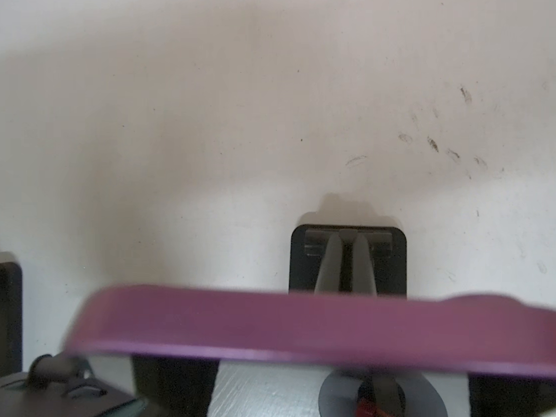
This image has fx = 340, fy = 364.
Nearer to camera: the phone located at 328,329, or point 332,213? Reply in plain English.
The phone located at 328,329 is closest.
Nearer to camera: point 25,351, or point 477,240? Reply in plain English.
Point 477,240 is closest.
Nearer to camera: point 479,255, or point 268,119? Reply in plain English.
Point 479,255 is closest.
